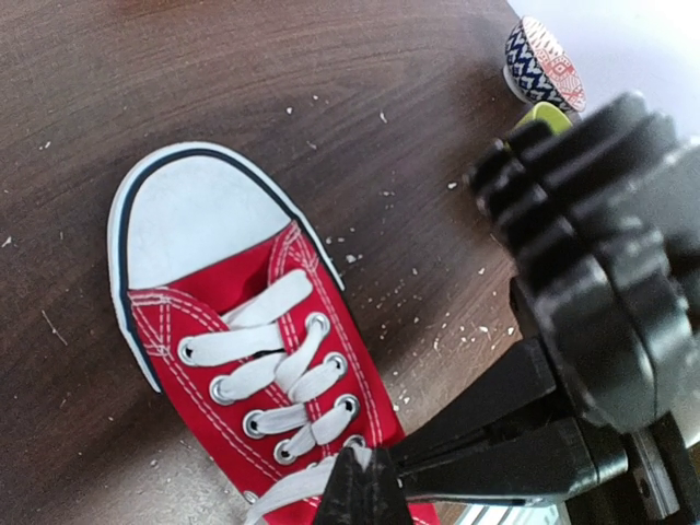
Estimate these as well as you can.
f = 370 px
1. Locate the red sneaker relative to the gripper fingertips. Express the answer as x, y, z in mm on the camera axes x right, y down, z forward.
(-42, -36, 25)
